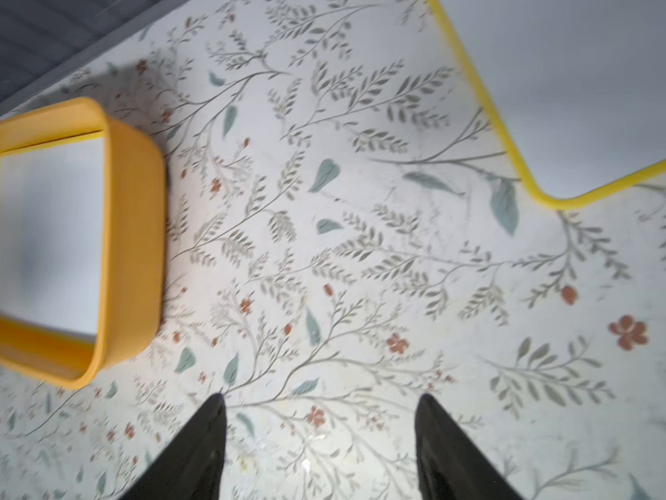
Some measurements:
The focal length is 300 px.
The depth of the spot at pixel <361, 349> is 23.3 centimetres.
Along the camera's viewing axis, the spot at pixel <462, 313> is 20.6 centimetres out.
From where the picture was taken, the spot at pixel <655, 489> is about 17.0 centimetres away.
